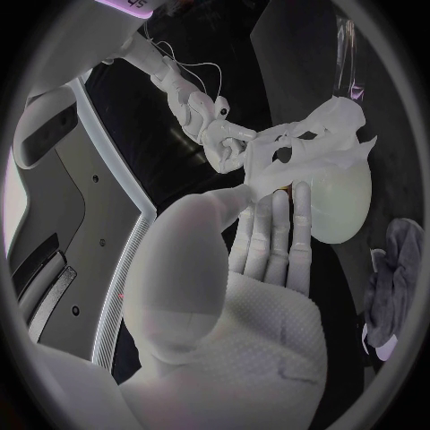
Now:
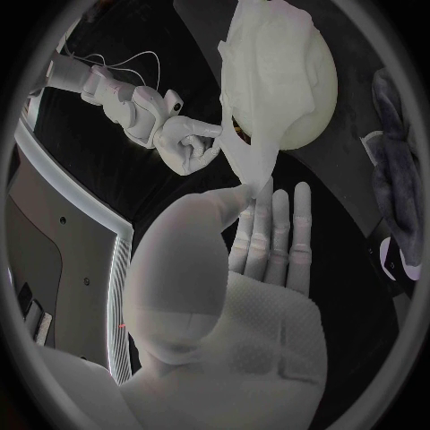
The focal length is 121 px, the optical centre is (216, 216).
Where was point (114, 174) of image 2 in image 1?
[154, 158]
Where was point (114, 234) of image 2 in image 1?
[139, 211]
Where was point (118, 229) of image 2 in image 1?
[143, 209]
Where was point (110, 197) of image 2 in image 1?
[144, 177]
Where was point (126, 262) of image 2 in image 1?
[143, 241]
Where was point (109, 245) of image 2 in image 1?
[132, 219]
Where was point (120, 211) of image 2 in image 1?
[150, 193]
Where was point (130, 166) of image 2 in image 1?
[171, 157]
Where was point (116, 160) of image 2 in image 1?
[160, 147]
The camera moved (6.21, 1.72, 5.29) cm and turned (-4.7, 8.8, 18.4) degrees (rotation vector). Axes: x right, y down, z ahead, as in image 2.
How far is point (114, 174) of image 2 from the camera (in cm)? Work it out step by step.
Same point in image 1: (154, 158)
Lens distortion: too large to triangulate
Depth ≈ 99.7 cm
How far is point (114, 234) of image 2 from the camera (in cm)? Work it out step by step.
Same point in image 1: (139, 211)
Lens distortion: too large to triangulate
Depth ≈ 113.8 cm
